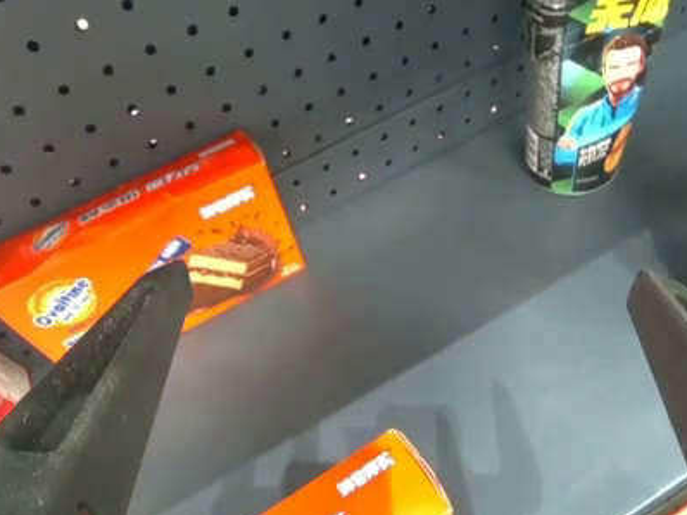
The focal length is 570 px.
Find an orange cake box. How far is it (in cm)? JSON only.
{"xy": [197, 215], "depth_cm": 34.2}
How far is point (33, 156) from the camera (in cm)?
30.9
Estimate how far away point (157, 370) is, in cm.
11.1
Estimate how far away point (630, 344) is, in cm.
34.8
